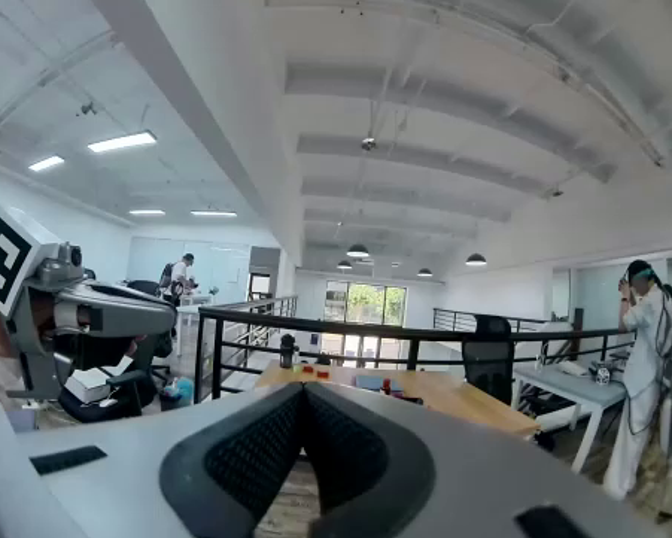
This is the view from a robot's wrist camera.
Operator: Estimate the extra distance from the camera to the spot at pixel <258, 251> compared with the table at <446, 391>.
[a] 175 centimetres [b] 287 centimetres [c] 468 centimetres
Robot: c
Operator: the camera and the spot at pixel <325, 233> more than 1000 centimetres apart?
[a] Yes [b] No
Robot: b
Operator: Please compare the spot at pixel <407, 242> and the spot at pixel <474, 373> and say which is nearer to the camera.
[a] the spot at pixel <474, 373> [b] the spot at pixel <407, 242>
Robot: a
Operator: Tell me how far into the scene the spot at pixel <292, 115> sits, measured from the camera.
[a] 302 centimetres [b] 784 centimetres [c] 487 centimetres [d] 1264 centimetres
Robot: a
